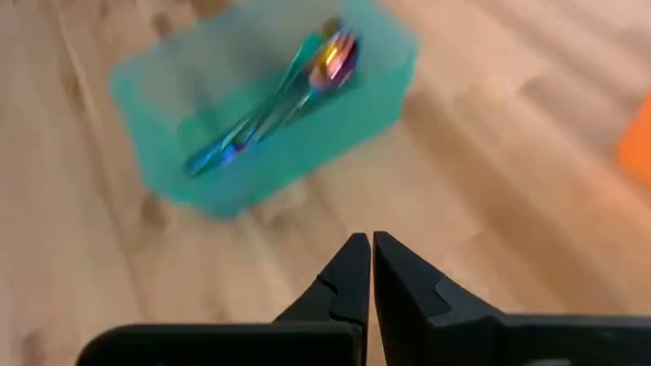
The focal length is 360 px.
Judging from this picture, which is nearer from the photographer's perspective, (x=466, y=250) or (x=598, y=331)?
(x=598, y=331)

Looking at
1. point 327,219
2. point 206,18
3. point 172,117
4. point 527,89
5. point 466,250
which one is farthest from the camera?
point 206,18

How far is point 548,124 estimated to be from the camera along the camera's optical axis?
10.10 inches

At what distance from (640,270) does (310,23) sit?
0.286m

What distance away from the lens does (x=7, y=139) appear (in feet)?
1.098

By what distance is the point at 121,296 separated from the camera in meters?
0.249

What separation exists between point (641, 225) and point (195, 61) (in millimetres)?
328

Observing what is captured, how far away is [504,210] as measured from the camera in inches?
9.22

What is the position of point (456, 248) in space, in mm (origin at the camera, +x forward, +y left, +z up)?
(228, -85, -42)

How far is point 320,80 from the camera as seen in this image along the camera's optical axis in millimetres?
288

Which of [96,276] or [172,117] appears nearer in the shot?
[96,276]

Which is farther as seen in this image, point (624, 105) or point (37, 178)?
point (37, 178)

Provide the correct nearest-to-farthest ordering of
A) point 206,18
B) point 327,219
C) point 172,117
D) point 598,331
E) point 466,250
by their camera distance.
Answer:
point 598,331 < point 466,250 < point 327,219 < point 172,117 < point 206,18

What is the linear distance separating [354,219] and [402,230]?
0.033 metres

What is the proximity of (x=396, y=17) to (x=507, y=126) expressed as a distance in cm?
14.7

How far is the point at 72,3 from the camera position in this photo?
0.417 meters

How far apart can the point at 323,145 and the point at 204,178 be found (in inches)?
3.27

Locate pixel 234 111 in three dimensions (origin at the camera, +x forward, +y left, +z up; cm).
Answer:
(30.8, 7.8, 6.1)

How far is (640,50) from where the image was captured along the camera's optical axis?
0.890 feet

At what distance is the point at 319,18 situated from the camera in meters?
0.296

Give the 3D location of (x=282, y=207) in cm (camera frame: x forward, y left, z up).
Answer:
(26.1, 3.1, -1.8)

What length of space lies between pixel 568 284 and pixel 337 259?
19.4cm

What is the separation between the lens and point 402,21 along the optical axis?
1.065 feet
